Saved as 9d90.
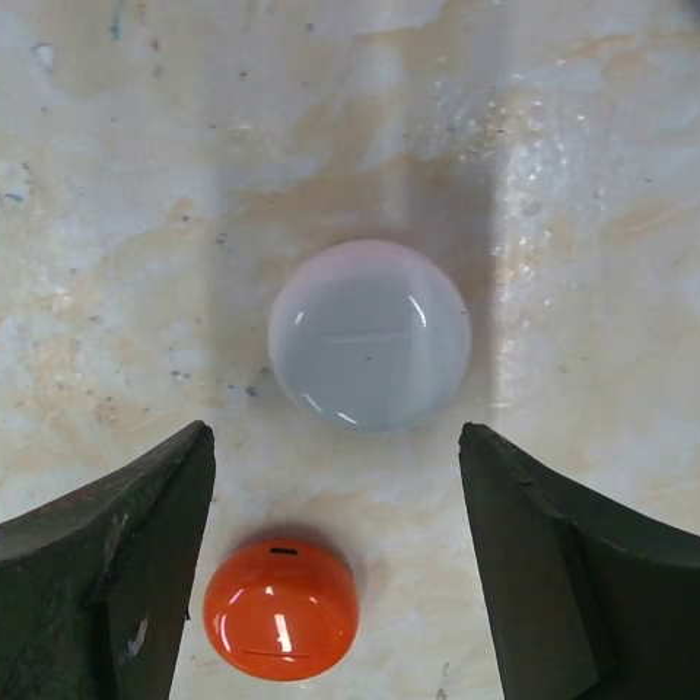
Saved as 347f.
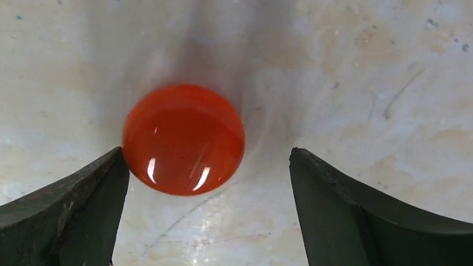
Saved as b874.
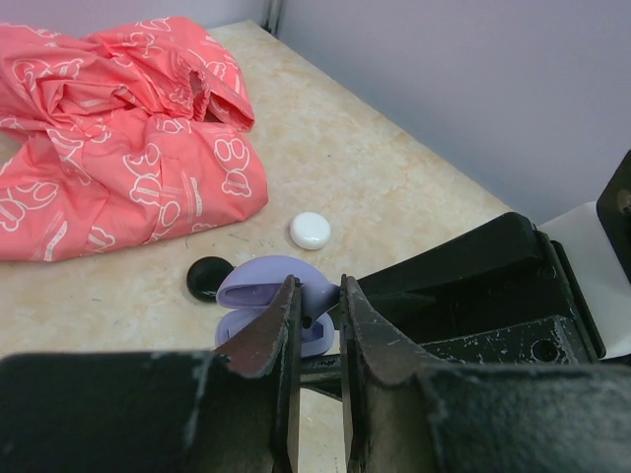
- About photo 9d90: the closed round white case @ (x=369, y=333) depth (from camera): 13.1 cm
